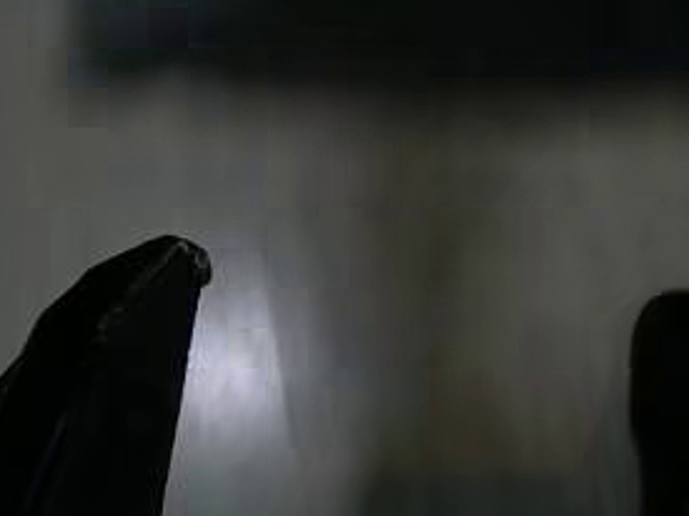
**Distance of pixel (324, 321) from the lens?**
25.1 inches

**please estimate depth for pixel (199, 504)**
25.2 inches

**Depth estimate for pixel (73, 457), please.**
3.3 inches

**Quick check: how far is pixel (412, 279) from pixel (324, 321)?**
2.4 inches

